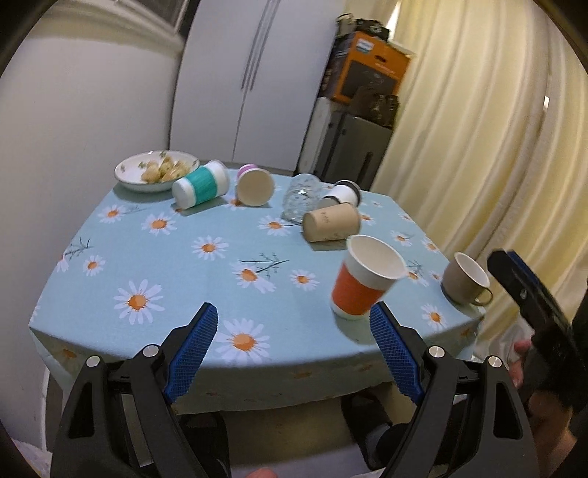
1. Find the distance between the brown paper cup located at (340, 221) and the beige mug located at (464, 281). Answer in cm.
26.2cm or so.
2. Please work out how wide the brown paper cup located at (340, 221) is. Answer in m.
Approximately 0.057m.
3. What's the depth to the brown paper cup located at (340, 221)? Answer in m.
0.378m.
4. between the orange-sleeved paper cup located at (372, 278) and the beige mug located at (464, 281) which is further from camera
Looks like the beige mug.
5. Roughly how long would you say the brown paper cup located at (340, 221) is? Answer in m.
Roughly 0.104m at its longest.
